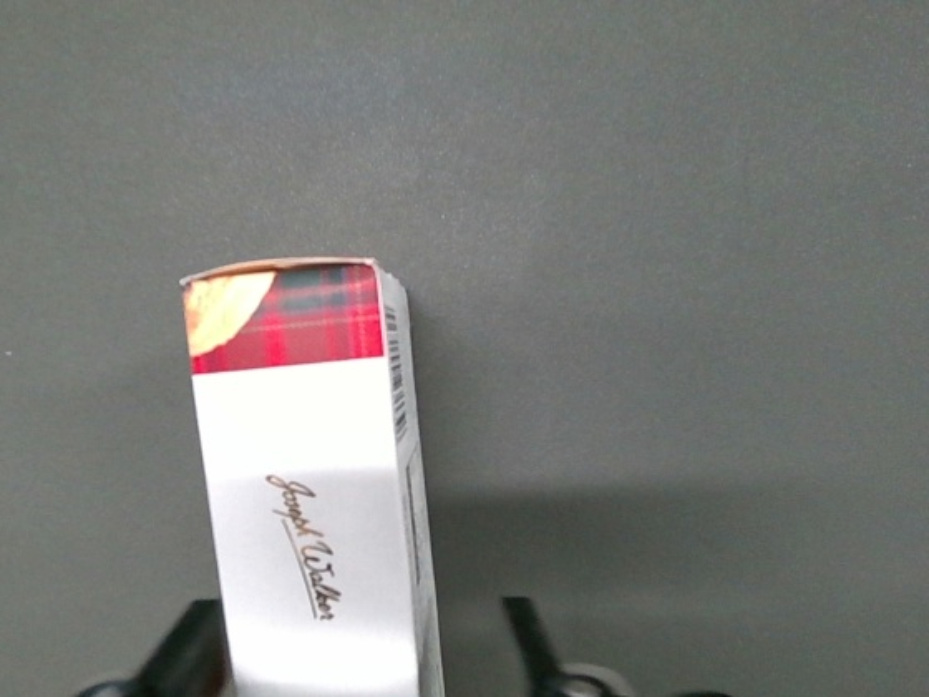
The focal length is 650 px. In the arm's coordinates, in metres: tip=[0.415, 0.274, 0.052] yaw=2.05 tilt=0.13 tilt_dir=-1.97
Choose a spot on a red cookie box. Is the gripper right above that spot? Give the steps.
Red cookie box: at (307, 500)
Going straight down, the gripper lands at: (355, 612)
Offset right in the image ≈ -0.003 m
Offset up in the image ≈ 0.037 m
Image right, in the arm's axes = (cos(yaw), sin(yaw)) = (cos(2.05), sin(2.05)) = (-0.461, 0.887)
Image up, in the arm's axes = (-sin(yaw), cos(yaw)) = (-0.887, -0.461)
Move = offset right * image right + offset up * image up = -0.003 * (-0.461, 0.887) + 0.037 * (-0.887, -0.461) = (-0.031, -0.020) m
Goal = tip + move = (0.415, 0.274) + (-0.031, -0.020) = (0.384, 0.254) m
Length of the move = sqrt((-0.031)^2 + (-0.020)^2) = 0.037 m
Lined up (within 0.02 m)? 0.037 >= 0.02, so no
